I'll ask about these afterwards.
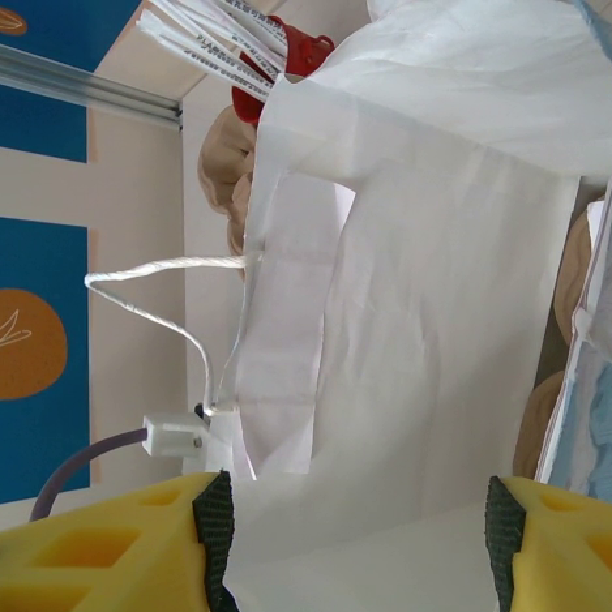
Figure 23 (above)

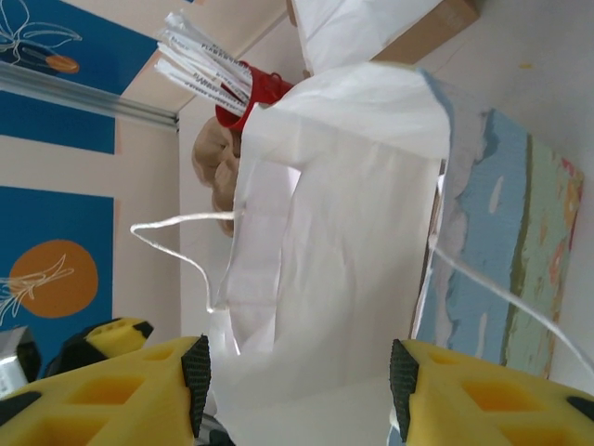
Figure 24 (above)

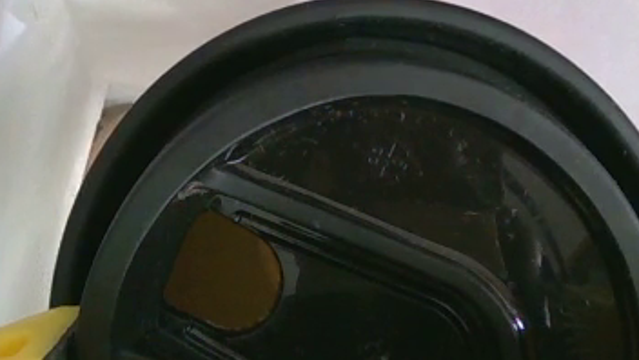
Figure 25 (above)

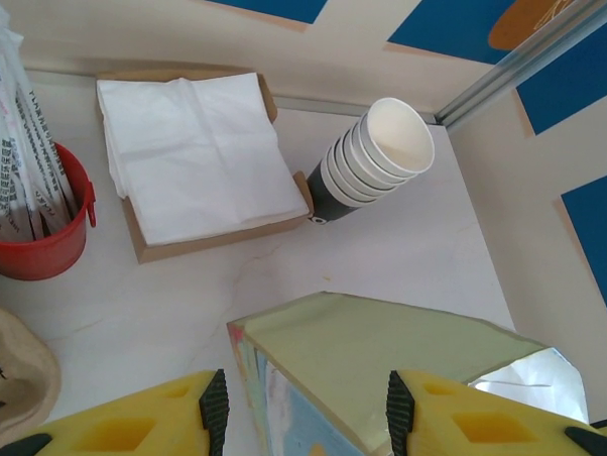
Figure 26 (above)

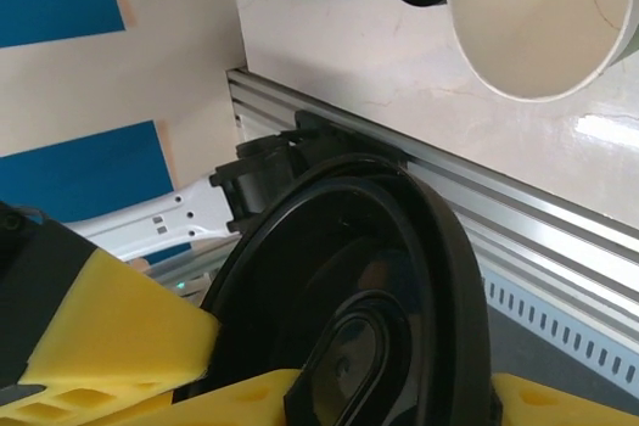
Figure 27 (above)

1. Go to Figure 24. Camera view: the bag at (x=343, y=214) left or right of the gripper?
right
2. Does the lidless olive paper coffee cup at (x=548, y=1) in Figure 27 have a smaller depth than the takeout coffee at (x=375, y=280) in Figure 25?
no
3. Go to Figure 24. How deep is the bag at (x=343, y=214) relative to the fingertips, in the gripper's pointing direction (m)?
0.191m
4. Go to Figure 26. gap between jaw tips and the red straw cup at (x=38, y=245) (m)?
0.291m
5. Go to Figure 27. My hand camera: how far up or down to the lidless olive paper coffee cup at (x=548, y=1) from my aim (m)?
up 0.063m
